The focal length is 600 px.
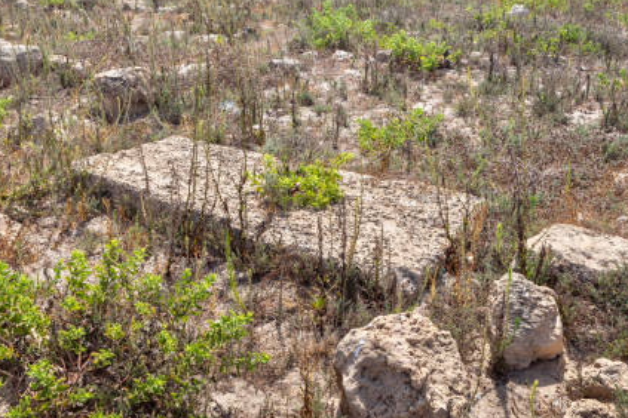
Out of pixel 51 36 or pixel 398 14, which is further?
pixel 398 14

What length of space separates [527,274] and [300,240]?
1280 millimetres

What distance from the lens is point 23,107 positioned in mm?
5908

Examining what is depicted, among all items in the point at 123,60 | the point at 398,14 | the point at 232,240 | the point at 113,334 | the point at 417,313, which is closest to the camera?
the point at 113,334

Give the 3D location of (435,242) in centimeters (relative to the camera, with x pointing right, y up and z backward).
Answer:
(71, -19, -356)

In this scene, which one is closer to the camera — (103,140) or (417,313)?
(417,313)

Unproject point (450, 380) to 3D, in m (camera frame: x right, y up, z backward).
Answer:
(0.58, -0.73, -2.60)

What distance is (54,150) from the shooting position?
4438mm

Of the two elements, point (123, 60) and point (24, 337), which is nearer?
point (24, 337)

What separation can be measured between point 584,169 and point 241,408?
3.54 metres

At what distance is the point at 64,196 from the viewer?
4236 millimetres

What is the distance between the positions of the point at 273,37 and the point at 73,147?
494 centimetres

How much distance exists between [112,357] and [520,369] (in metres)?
1.90

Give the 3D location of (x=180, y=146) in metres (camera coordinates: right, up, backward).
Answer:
(-1.06, 0.50, -4.67)

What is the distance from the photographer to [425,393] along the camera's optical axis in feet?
8.13

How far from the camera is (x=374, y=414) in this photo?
248 cm

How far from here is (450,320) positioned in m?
3.11

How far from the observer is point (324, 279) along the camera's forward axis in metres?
3.39

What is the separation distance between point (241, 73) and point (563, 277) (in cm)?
342

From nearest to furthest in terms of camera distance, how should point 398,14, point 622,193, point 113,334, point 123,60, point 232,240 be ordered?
point 113,334
point 232,240
point 622,193
point 123,60
point 398,14

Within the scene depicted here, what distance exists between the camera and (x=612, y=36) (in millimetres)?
8809

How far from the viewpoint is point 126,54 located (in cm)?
719

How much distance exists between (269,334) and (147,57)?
4917 mm
